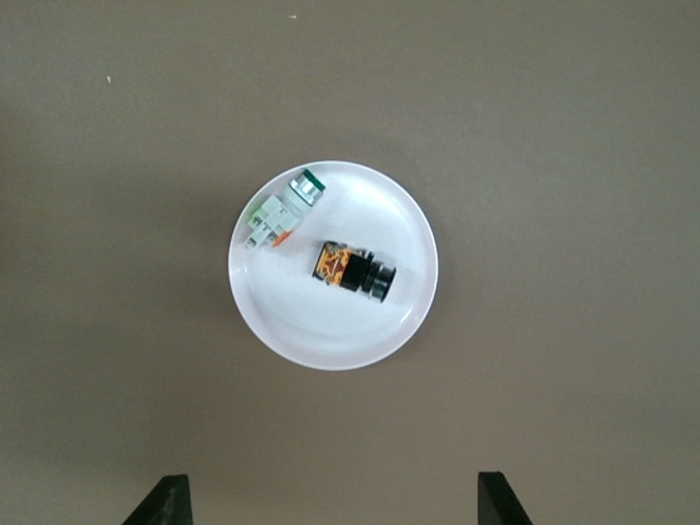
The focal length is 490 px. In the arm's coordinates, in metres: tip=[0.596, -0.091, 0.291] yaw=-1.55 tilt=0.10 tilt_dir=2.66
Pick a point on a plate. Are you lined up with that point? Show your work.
Plate: at (326, 327)
Spot straight below the gripper: (365, 306)
Offset right in the image ≈ -0.037 m
Offset up in the image ≈ -0.020 m
Image right, in the arm's axes = (cos(yaw), sin(yaw)) = (cos(-1.55), sin(-1.55)) = (0.021, -1.000)
Image up, in the arm's axes = (-sin(yaw), cos(yaw)) = (1.000, 0.021)
Move = offset right × image right + offset up × image up = -0.037 × (0.021, -1.000) + (-0.020) × (1.000, 0.021) = (-0.021, 0.037) m
Goal = tip + move = (0.596, -0.091) + (-0.021, 0.037) = (0.575, -0.054) m
Length of the move = √((-0.021)² + 0.037²) = 0.043 m
Lined up (within 0.02 m)? 0.043 ≥ 0.02, so no
